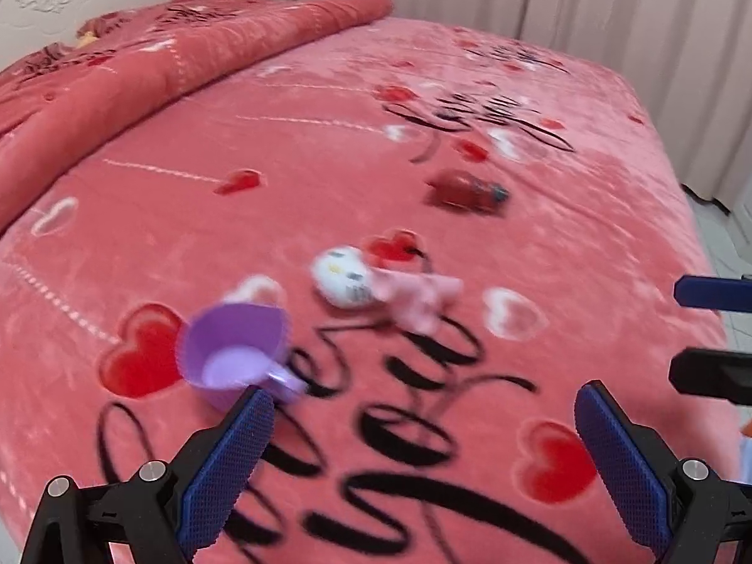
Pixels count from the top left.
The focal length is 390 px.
Operator: Drag the purple cup horizontally toward the nearest side edge of the frame. Which of its sides is at the back, left or right?
Robot: Right.
Operator: Suppose the purple cup gets bumped rightward in the photo. Does that move it toward the centre?
Robot: Yes.
